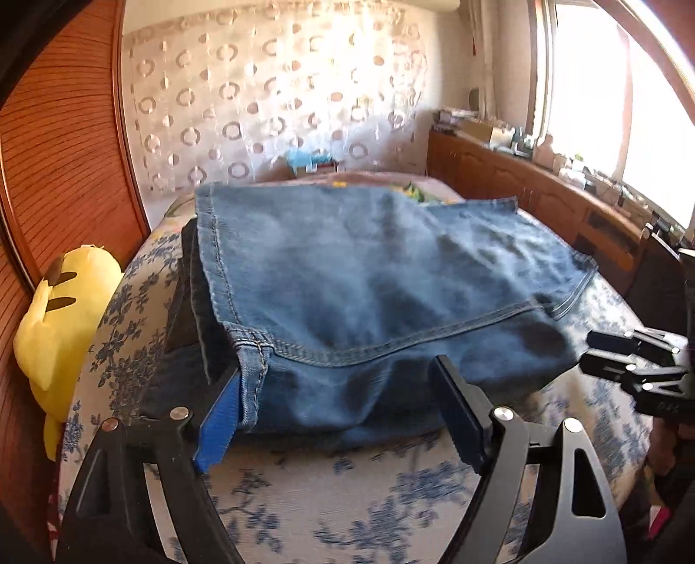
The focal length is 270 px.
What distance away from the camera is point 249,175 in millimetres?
1737

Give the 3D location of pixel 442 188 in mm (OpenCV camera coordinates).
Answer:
(539, -540, 1258)

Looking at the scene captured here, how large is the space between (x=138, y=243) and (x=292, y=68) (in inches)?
57.92

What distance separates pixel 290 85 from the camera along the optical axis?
1.401 m

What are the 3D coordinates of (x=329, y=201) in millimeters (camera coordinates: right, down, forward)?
(-10, -91, 258)

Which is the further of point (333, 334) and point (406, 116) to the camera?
point (406, 116)

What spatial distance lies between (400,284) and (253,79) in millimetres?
1896

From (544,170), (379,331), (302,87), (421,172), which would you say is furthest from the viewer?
(421,172)

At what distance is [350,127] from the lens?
1698 mm

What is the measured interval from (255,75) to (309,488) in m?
2.016

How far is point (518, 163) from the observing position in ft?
3.782

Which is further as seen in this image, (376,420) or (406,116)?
(406,116)

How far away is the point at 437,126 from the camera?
1769mm

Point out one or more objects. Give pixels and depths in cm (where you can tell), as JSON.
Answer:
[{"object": "low wooden cabinet", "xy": [543, 195], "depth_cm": 105.1}, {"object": "yellow plush toy", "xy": [61, 312]}, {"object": "wooden slatted door", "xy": [56, 152]}, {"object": "floral bedcover", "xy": [347, 499], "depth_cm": 10.9}]

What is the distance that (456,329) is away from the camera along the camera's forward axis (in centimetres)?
16.0

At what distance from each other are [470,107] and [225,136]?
1.993 metres

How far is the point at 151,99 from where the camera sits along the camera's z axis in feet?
3.668

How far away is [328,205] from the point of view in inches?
10.00
